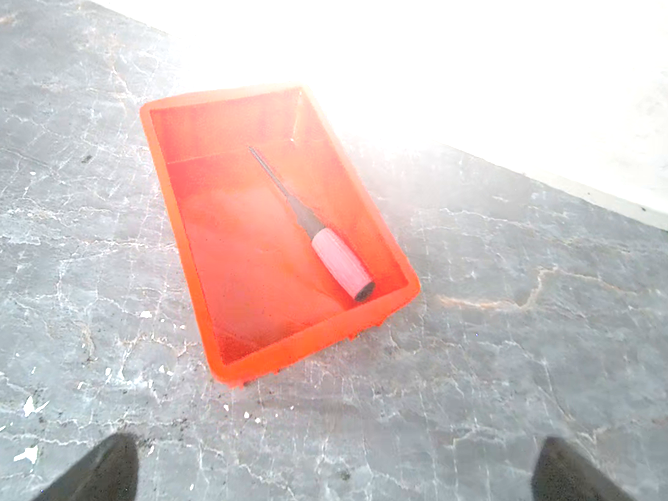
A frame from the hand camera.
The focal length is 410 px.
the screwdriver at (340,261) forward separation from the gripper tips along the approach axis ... 0.183m
